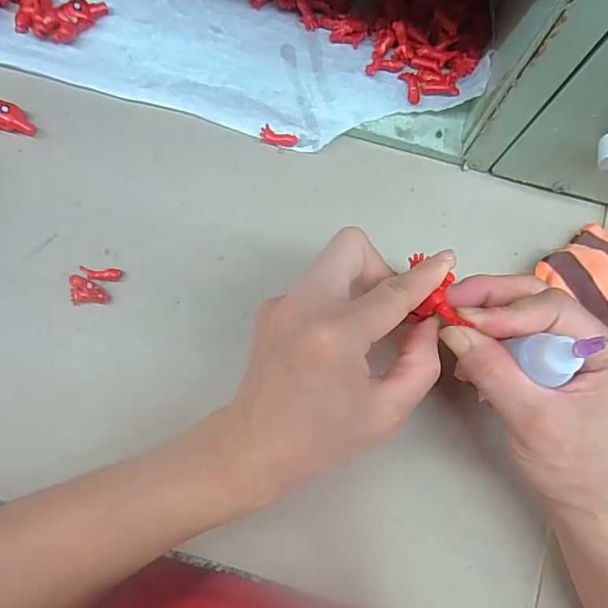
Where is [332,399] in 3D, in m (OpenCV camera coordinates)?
(0.012, 0.039, 0.204)

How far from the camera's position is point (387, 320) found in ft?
0.695

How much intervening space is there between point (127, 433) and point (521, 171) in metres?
0.284

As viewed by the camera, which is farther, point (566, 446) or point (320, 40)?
point (320, 40)

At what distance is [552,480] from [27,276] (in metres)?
0.300

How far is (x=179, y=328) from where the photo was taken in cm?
30.0

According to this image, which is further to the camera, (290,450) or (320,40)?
(320,40)

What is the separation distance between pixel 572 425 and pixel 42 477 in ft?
0.906

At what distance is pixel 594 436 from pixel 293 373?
13.2 cm

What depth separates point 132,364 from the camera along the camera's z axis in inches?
11.64

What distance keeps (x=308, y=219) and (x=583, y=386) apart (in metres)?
0.176

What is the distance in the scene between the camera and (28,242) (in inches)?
11.92

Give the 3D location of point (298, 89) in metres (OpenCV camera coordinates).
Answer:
(-0.004, -0.135, 0.316)

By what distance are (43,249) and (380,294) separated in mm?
211

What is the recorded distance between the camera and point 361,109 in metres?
0.313

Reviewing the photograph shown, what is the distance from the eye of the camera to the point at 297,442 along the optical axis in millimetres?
211

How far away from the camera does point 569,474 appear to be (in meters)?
0.216

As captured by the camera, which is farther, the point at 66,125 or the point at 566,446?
the point at 66,125

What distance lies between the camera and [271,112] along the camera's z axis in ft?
1.044

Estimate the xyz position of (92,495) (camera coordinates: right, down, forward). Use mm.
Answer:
(-100, 91, 237)

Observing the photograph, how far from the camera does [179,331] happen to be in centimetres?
30.0
